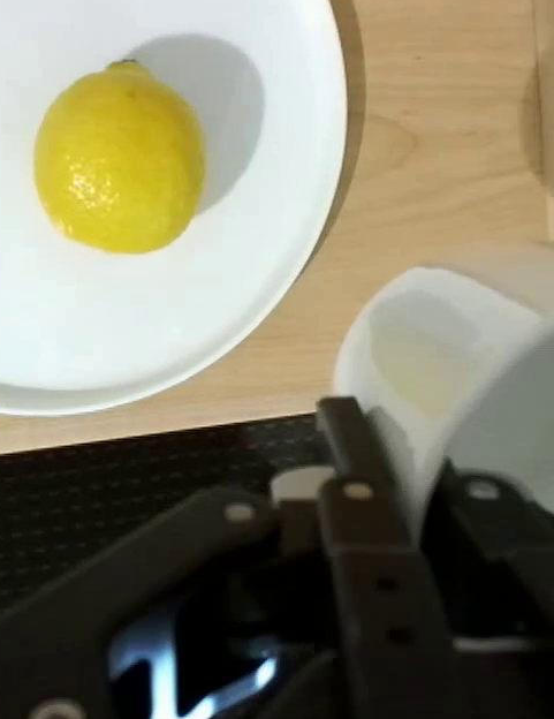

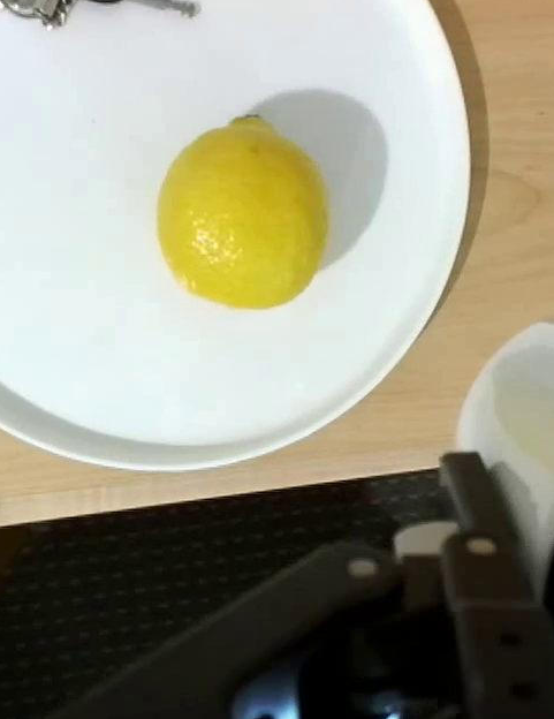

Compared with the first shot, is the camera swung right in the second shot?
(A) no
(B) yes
(A)

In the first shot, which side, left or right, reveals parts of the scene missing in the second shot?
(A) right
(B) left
(A)

